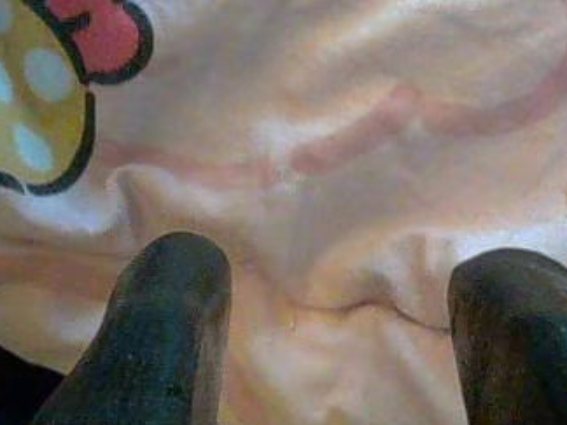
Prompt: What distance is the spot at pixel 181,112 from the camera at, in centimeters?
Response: 19.3

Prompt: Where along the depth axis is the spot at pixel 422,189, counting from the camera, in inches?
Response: 7.4

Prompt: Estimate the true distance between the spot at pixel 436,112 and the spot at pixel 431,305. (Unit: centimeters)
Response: 5.2

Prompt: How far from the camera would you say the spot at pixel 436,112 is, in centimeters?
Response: 18.3

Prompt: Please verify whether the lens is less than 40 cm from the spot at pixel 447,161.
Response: Yes

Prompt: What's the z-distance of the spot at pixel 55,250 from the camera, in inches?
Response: 7.7

